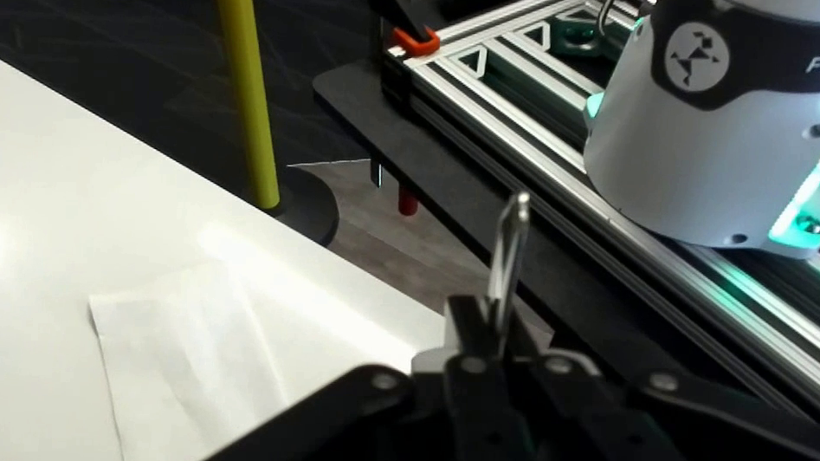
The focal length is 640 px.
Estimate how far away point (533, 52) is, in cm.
55.4
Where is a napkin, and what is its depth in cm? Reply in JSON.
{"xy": [193, 379], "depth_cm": 33.4}
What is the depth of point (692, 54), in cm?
34.6
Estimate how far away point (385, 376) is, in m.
0.120
